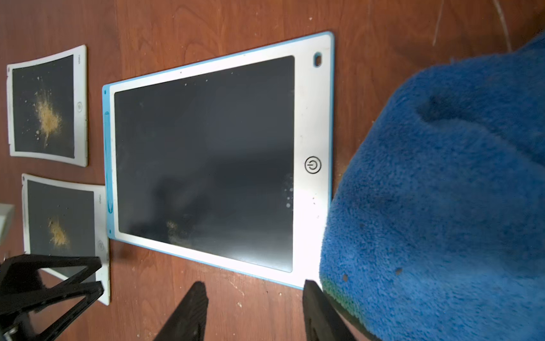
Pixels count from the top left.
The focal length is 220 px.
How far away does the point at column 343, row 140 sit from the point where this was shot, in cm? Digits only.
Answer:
16.5
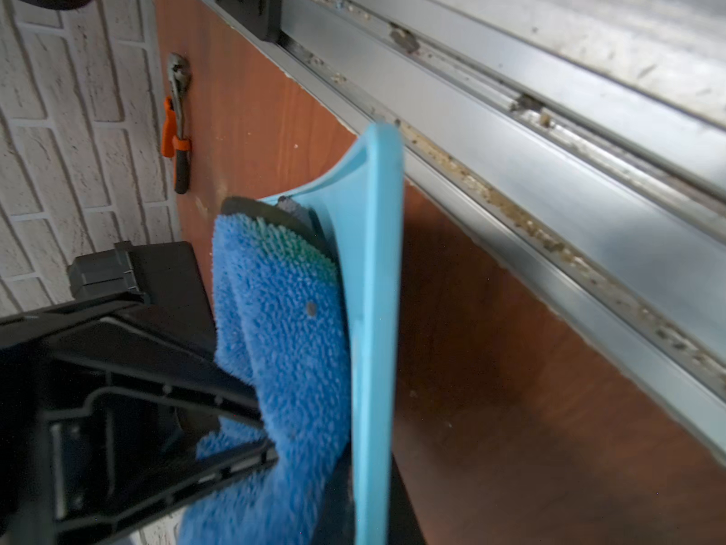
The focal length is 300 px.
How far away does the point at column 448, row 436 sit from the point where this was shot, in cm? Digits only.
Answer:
16.5
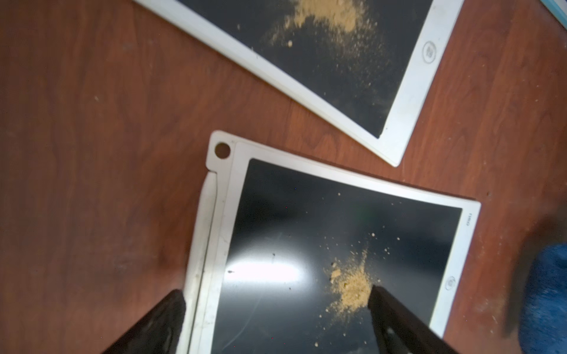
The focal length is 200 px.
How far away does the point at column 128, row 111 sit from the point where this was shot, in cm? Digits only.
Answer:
9.3
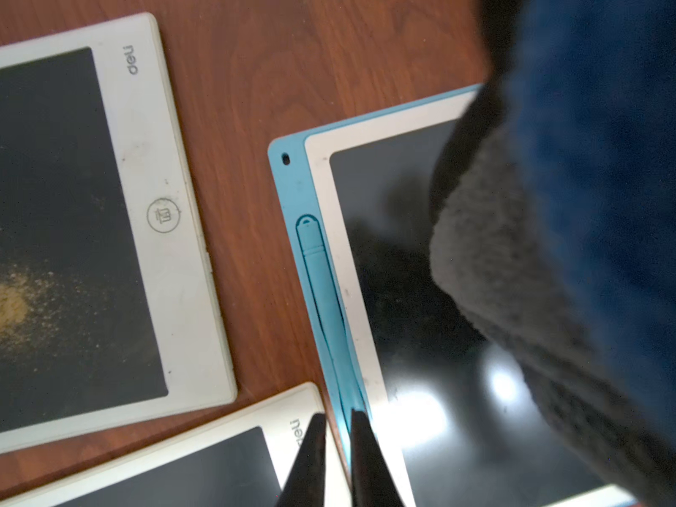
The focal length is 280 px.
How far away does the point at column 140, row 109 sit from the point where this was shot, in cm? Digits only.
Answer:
12.4
